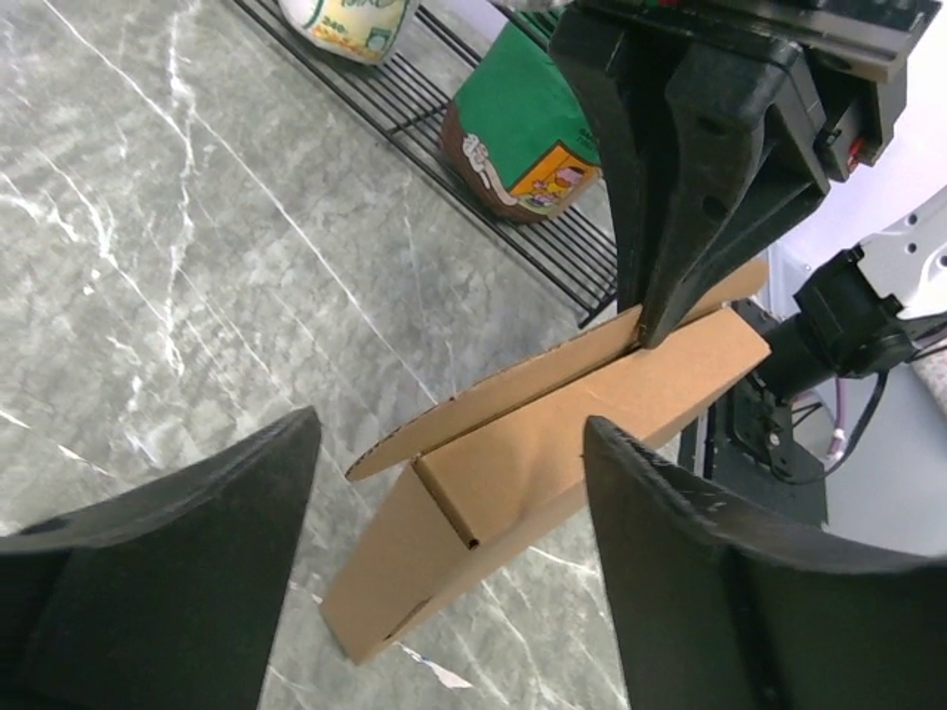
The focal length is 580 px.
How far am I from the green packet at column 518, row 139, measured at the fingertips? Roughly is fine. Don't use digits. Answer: Three hundred nine millimetres.
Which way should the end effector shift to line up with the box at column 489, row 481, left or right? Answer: Right.
